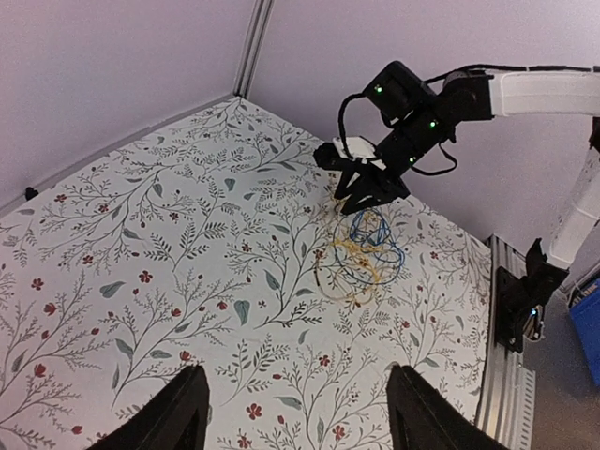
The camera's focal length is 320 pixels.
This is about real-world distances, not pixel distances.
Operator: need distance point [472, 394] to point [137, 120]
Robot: 72.8 centimetres
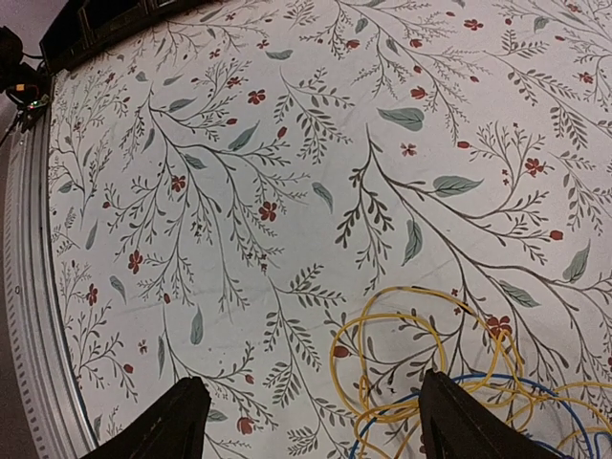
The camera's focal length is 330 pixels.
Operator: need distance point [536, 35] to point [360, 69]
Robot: 16.6 centimetres
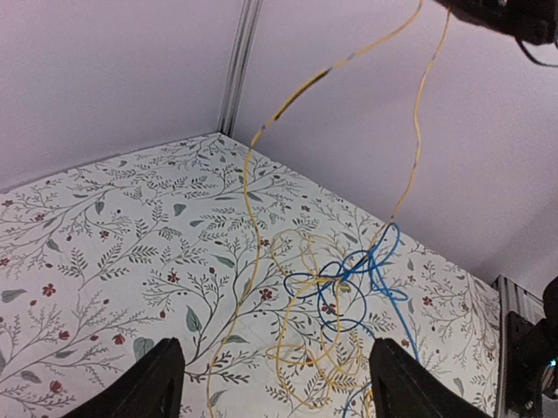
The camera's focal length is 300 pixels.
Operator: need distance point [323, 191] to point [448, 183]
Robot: 24.4 centimetres
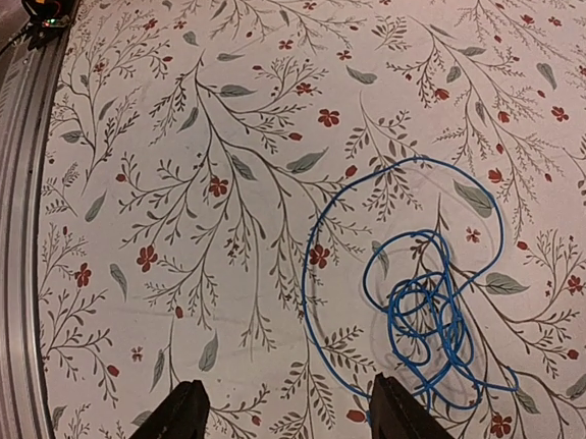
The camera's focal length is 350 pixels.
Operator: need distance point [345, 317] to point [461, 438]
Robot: 10.9 centimetres
